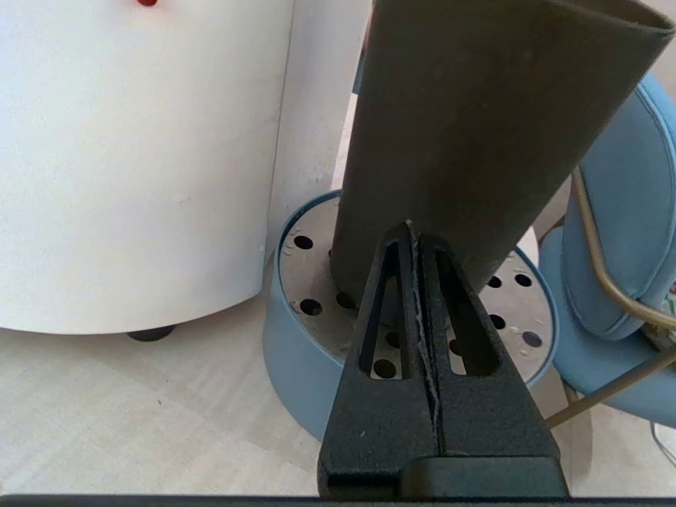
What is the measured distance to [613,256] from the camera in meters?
0.648

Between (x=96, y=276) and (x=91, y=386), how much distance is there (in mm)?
51

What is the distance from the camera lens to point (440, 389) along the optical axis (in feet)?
0.263

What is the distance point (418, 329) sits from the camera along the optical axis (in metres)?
0.094

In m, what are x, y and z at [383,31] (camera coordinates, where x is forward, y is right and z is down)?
(0.114, 0.011, -0.055)

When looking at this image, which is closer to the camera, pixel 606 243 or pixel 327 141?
pixel 327 141

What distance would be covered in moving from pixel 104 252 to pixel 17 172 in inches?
1.40

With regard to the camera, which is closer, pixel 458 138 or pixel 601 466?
pixel 458 138

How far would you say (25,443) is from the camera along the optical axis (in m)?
0.171

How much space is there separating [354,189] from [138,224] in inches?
2.97

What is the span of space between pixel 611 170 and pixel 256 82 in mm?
714

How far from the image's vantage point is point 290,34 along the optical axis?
14.9cm

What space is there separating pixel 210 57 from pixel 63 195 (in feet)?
0.208

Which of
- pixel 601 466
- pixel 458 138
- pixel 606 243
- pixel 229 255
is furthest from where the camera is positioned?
pixel 601 466

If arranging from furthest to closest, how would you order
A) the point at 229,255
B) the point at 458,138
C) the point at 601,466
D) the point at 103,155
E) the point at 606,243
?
the point at 601,466 > the point at 606,243 > the point at 229,255 > the point at 103,155 > the point at 458,138

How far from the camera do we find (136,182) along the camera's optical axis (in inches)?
5.93

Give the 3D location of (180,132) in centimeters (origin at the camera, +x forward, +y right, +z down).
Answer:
(14.5, -4.8, -3.7)

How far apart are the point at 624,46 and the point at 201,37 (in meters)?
0.106

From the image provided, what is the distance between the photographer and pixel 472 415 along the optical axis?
7.5 centimetres

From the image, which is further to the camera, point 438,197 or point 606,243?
point 606,243

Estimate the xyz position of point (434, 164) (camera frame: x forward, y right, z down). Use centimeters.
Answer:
(11.9, 2.5, -2.3)

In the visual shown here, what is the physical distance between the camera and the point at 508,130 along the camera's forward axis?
0.107 m

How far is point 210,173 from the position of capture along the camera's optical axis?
0.160 m
